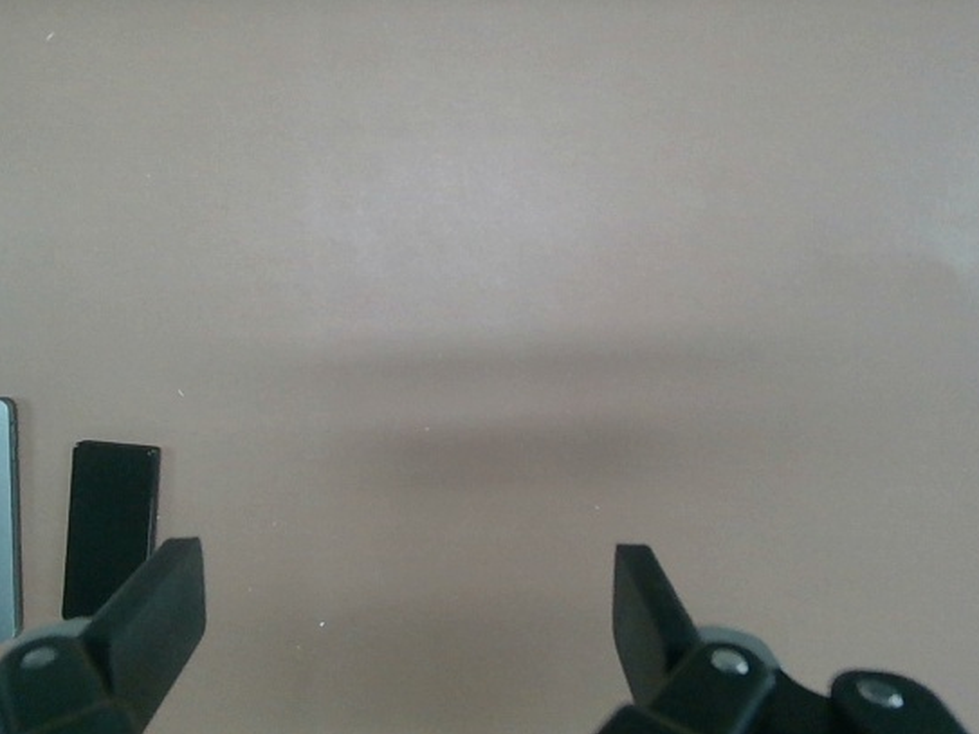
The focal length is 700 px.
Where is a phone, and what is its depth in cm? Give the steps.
Location: (110, 529)
Opposite edges: (67, 528), (155, 534)
Apparent size = sqrt((155 - 67)**2 + (534 - 528)**2) = 88 px
Real size ~ 7.6 cm
Distance from the camera = focal length * real size / apparent size = 700 * 7.6 / 88 = 60.5 cm
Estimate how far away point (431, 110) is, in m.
0.575
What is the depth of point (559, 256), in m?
0.581
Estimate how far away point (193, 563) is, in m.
0.146
